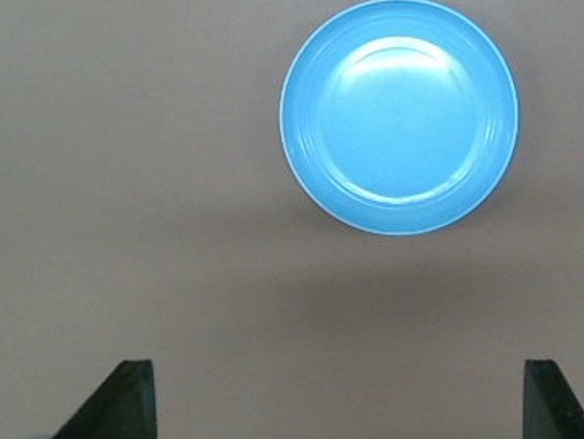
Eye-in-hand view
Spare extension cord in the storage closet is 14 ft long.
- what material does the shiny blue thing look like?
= It looks like glossy plastic.
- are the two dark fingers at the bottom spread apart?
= Yes, they're apart
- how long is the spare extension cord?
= 14 ft
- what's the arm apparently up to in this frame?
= Probably approaching a plate to pick it up
- Would moving the gripper 20 centimetres in its pointing direction leave it still before the blue plate at (400, 140)?
= yes
- From the wrist camera, does the blue plate at (400, 140) show up left or right of the gripper?
= right
